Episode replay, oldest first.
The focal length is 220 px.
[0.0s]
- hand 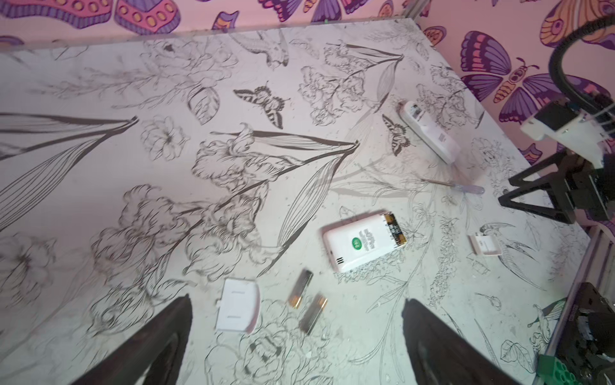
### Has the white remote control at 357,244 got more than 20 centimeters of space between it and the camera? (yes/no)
yes

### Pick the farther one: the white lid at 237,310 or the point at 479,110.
Between the white lid at 237,310 and the point at 479,110, the object deeper in the scene is the point at 479,110.

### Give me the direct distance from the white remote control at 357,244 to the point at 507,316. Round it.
As the crow flies, the white remote control at 357,244 to the point at 507,316 is 29 centimeters.

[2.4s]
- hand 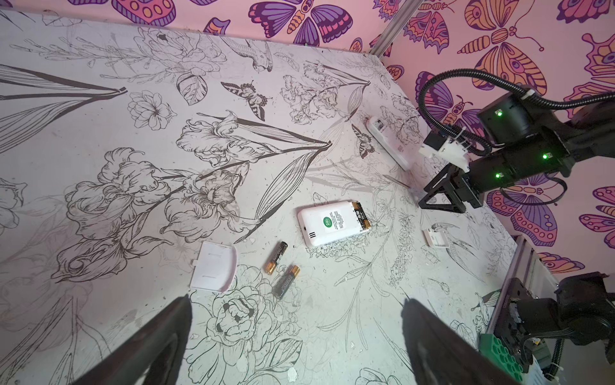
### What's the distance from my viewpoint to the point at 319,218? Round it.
The point at 319,218 has a depth from the camera of 32 centimeters.

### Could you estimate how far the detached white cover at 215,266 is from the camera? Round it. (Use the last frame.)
The distance between the camera and the detached white cover at 215,266 comes out to 25 centimeters.

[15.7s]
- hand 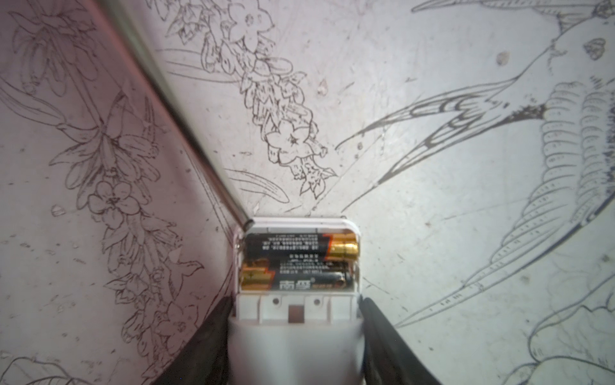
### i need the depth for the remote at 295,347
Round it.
The camera sees the remote at 295,347 at a depth of 8 centimeters.

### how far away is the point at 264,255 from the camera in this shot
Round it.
From the lens, the point at 264,255 is about 8 centimeters away.

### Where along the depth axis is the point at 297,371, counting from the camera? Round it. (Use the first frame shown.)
From the look of it, the point at 297,371 is 24 centimeters from the camera.

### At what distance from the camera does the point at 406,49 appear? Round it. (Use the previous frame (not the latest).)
The depth of the point at 406,49 is 75 centimeters.

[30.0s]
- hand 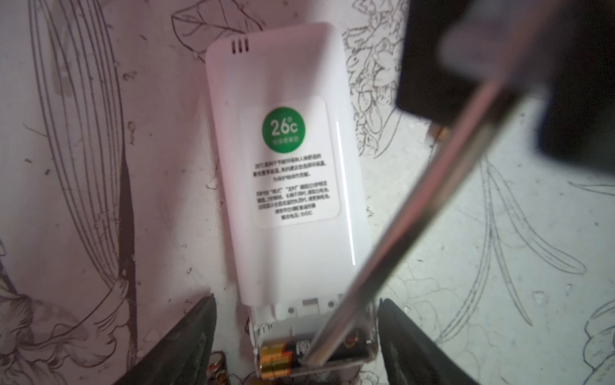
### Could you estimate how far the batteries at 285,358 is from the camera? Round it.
The estimated depth of the batteries at 285,358 from the camera is 9 centimeters.

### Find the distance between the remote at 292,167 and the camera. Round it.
The scene depth at the remote at 292,167 is 8 centimeters.

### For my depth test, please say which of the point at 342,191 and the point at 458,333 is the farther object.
As for the point at 342,191 and the point at 458,333, the farther away is the point at 458,333.

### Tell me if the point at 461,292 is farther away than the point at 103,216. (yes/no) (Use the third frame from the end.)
yes

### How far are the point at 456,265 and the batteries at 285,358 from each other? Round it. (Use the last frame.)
Between the point at 456,265 and the batteries at 285,358, the distance is 8 centimeters.

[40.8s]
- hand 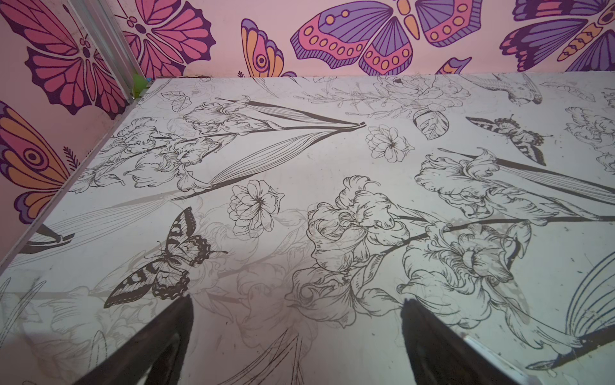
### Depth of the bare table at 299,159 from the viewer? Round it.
The camera sees the bare table at 299,159 at a depth of 25 centimeters.

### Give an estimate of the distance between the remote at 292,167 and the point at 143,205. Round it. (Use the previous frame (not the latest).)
Taking depth into account, the remote at 292,167 and the point at 143,205 are 7 centimeters apart.

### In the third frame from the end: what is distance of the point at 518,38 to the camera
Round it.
The depth of the point at 518,38 is 9 centimeters.

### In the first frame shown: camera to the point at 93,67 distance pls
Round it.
The scene depth at the point at 93,67 is 29 centimeters.

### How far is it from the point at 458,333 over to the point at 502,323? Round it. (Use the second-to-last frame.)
The vector from the point at 458,333 to the point at 502,323 has a length of 2 centimeters.

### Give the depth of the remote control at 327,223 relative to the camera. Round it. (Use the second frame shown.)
Seen from the camera, the remote control at 327,223 lies at a depth of 32 centimeters.

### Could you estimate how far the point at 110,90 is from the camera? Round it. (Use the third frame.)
Seen from the camera, the point at 110,90 lies at a depth of 10 centimeters.

